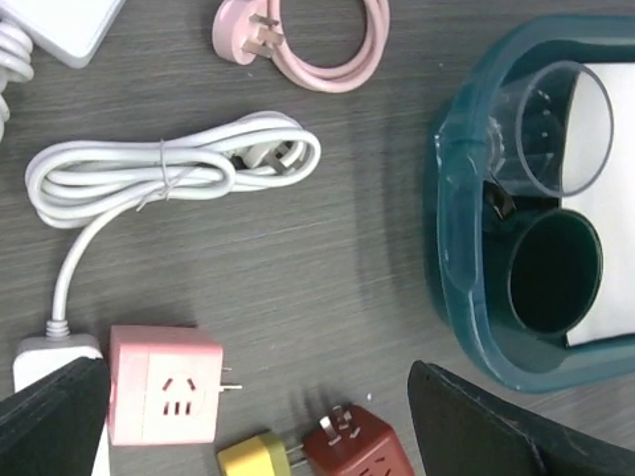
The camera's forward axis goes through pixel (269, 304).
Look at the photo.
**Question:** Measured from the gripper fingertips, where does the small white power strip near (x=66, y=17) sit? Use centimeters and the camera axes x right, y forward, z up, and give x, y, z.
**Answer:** (-10.3, 12.1, 16.9)

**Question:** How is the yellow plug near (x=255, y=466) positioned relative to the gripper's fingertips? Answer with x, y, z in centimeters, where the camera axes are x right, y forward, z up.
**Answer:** (-0.6, 20.8, -9.3)

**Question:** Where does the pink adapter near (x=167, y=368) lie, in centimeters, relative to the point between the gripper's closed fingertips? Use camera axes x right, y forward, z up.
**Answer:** (-5.4, 14.1, -1.7)

